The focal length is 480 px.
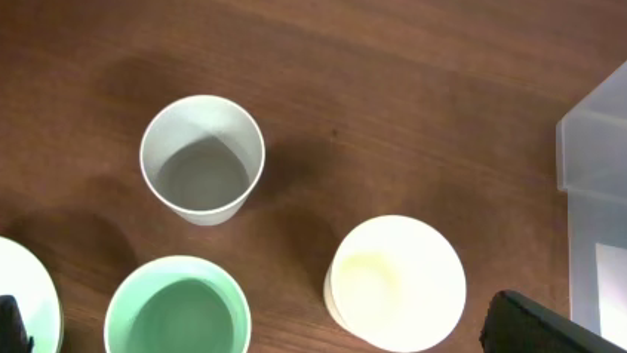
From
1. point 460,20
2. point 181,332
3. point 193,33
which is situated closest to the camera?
point 181,332

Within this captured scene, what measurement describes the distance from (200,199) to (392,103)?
182 millimetres

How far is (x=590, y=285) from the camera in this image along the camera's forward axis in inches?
14.92

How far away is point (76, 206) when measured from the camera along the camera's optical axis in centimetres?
34.9

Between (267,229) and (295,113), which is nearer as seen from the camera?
(267,229)

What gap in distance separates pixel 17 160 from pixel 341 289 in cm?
26.8

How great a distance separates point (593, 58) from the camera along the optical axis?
470mm

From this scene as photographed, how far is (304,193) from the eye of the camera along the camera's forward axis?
1.253 feet

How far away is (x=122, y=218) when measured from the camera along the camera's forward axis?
35.2 centimetres

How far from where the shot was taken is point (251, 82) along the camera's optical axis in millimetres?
406

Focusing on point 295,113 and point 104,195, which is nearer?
point 104,195

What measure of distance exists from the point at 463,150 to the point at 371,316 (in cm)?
16.0

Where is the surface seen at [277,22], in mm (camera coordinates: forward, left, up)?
(430, 33, 139)

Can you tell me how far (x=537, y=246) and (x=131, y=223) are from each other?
0.314 metres

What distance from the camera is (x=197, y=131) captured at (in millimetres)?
334

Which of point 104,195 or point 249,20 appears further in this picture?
point 249,20

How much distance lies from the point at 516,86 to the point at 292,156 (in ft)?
0.705

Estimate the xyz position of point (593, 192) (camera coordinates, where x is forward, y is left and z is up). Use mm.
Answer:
(380, -206, -11)

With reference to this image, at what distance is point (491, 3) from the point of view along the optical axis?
1.555 feet

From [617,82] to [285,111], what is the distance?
0.238 m

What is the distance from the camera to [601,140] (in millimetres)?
369

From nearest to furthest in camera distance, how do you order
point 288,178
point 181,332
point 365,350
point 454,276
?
point 454,276 → point 181,332 → point 365,350 → point 288,178

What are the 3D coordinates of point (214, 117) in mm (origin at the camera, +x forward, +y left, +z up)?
(319, 68, 40)
